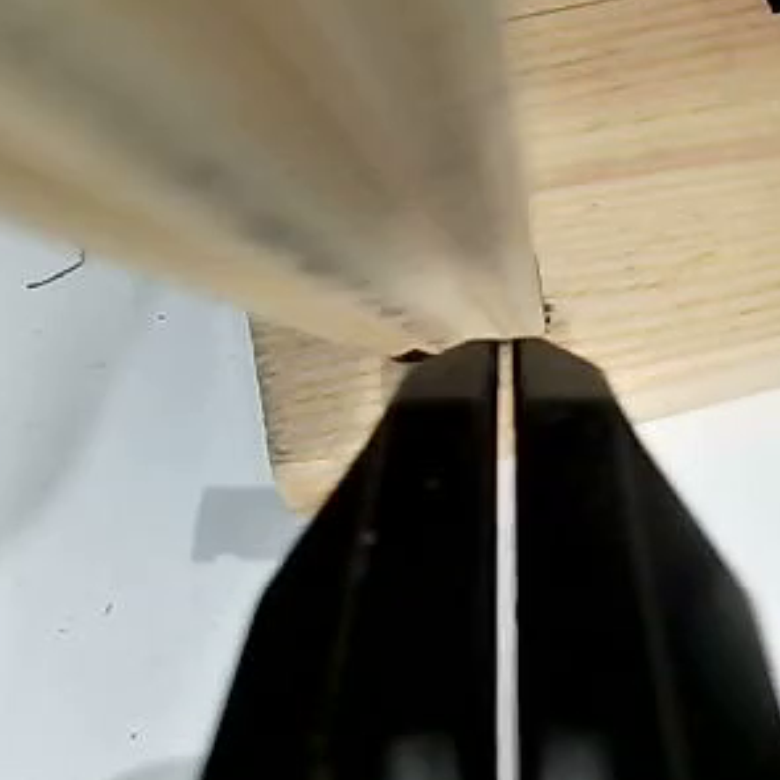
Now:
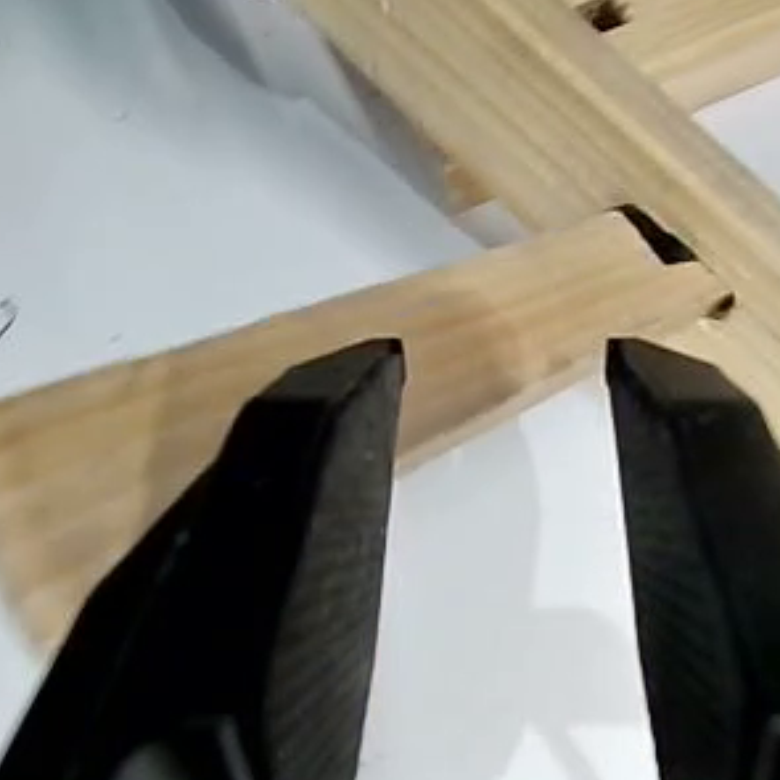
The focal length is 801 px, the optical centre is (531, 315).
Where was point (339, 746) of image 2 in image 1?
on the gripper
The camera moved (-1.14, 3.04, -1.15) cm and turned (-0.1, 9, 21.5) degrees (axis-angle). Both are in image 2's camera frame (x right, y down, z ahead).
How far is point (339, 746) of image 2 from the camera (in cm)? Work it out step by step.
Same point in image 1: it moves with the camera, so can't triangulate
Depth by eye ≈ 7.0 cm
